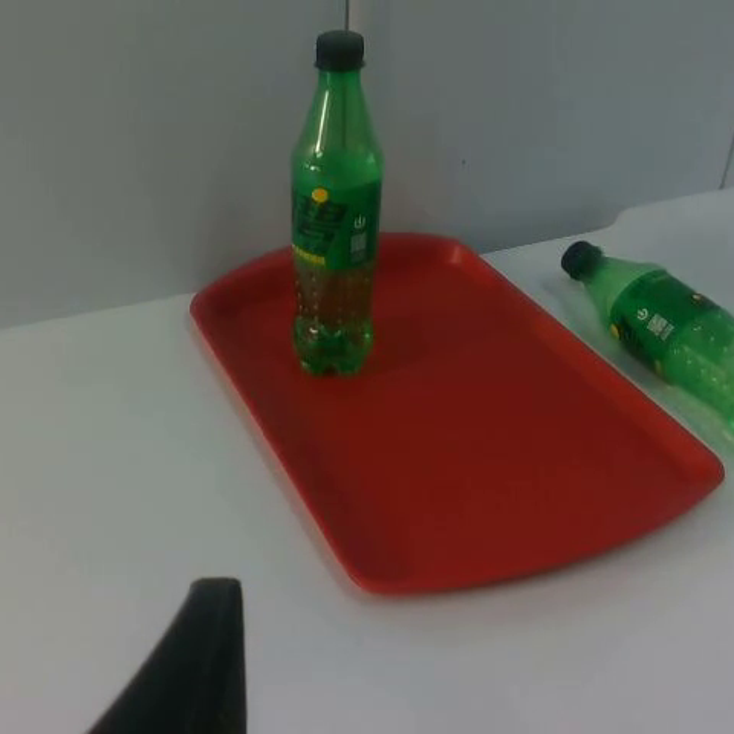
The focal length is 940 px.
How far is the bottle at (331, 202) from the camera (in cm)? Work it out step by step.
Real span: about 5.6 cm
Edges: (292, 202), (379, 202)
Span in the image = 379 - 292 = 87 px
Distance = focal length * real span / span in the image = 940 * 5.6 / 87 = 60.5 cm
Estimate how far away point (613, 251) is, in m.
0.830
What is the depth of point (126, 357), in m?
0.712
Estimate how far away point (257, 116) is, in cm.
69.5
